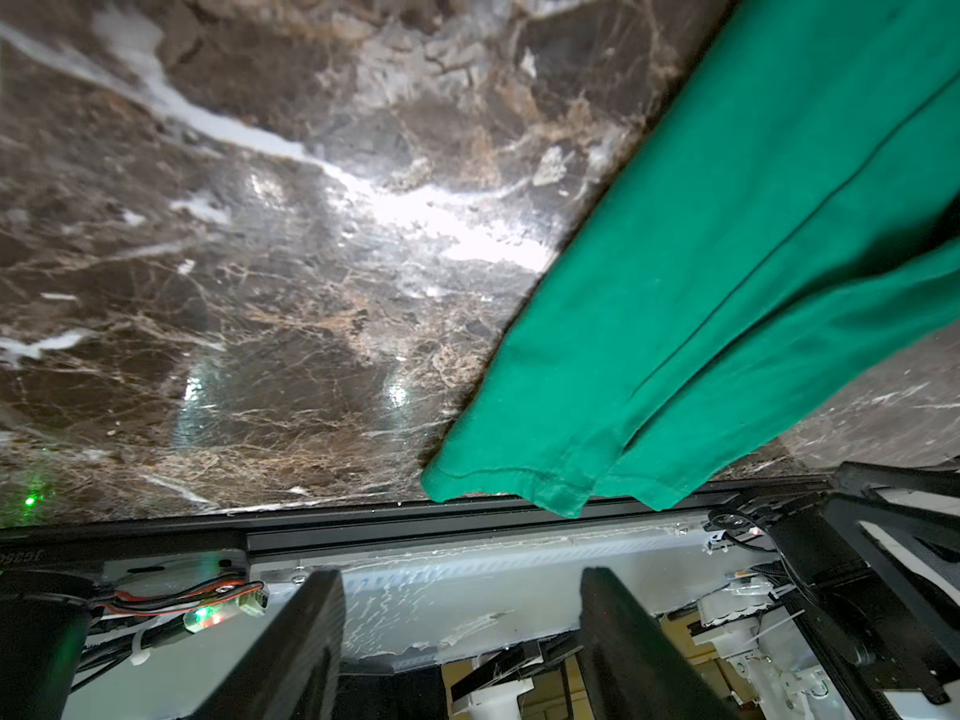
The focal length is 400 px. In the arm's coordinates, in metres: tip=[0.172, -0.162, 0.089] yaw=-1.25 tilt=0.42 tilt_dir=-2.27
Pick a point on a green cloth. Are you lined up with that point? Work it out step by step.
Green cloth: at (818, 213)
Spot straight below the gripper: (408, 338)
Error right in the image ≈ 0.150 m
Error up in the image ≈ 0.031 m
Image right, in the arm's axes = (cos(yaw), sin(yaw)) = (cos(-1.25), sin(-1.25)) = (0.315, -0.949)
Image up, in the arm's axes = (-sin(yaw), cos(yaw)) = (0.949, 0.315)
Move = error right × image right + error up × image up = 0.150 × (0.315, -0.949) + 0.031 × (0.949, 0.315) = (0.077, -0.133) m
New position = tip + move = (0.172, -0.162) + (0.077, -0.133) = (0.249, -0.295) m
Length of the move = √(0.077² + (-0.133)²) = 0.154 m
Lined up (within 0.02 m)? 0.154 ≥ 0.02, so no
